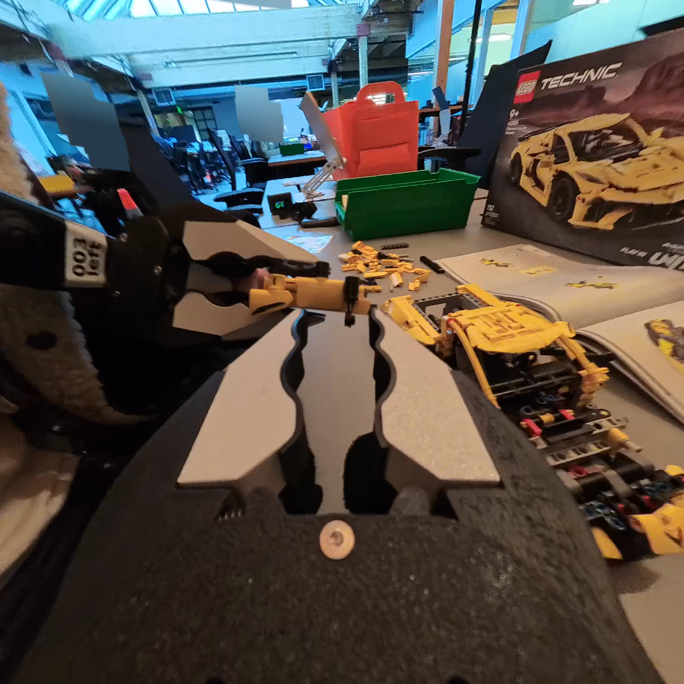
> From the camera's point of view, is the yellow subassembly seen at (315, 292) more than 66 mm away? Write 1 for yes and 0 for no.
1
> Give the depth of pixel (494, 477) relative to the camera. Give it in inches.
2.5
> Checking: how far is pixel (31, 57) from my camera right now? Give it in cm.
426.6
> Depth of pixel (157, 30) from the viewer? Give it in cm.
444.9
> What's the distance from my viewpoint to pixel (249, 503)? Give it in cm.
5.8
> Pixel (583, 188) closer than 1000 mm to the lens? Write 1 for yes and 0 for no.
1
